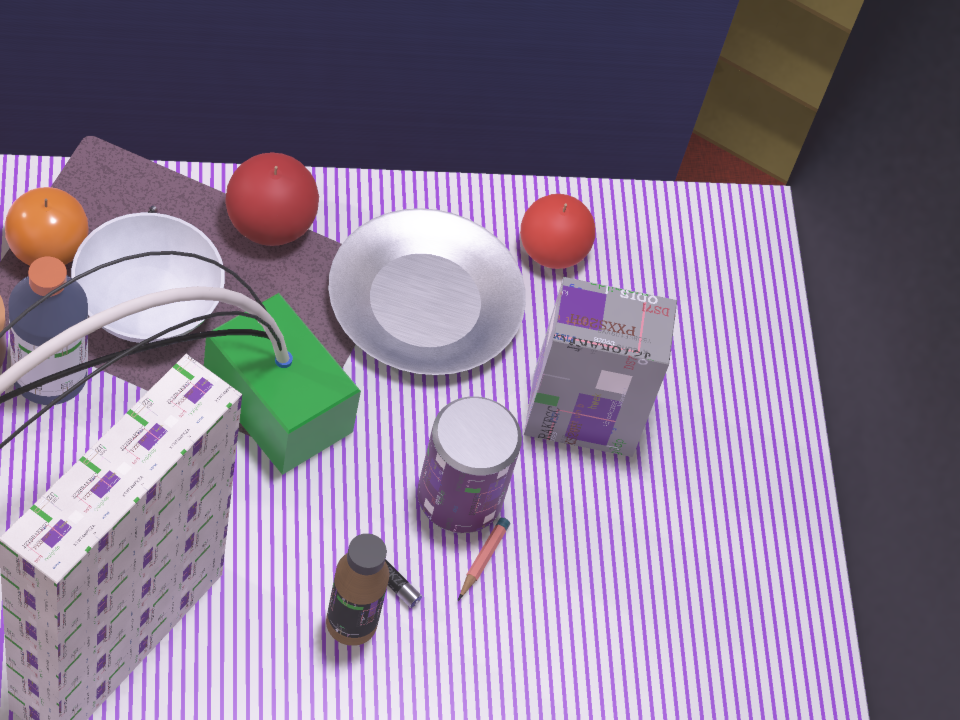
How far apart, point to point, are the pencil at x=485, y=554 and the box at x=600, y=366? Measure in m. 0.19 m
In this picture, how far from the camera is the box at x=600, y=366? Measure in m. 1.98 m
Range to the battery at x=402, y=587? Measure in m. 1.98 m
